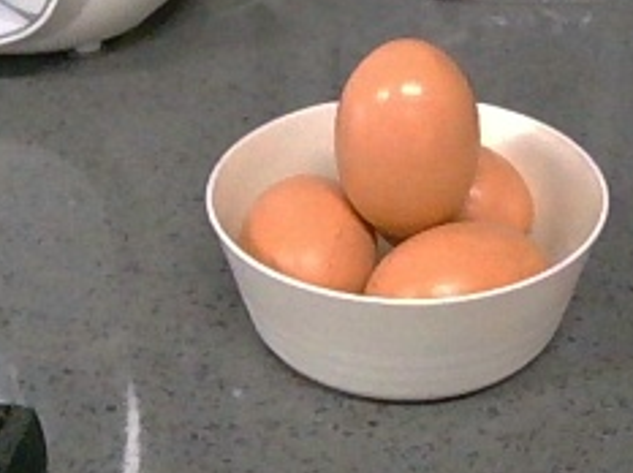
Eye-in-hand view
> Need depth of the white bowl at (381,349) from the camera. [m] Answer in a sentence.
The camera sees the white bowl at (381,349) at a depth of 0.289 m.
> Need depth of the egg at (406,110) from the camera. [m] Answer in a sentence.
The camera sees the egg at (406,110) at a depth of 0.303 m.
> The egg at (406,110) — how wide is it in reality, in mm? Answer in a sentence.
The egg at (406,110) has a width of 41 mm.
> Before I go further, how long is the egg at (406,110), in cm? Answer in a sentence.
End to end, the egg at (406,110) spans about 5.8 cm.
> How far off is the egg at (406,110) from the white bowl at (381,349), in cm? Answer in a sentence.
The straight-line distance between the white bowl at (381,349) and the egg at (406,110) is 6.7 cm.
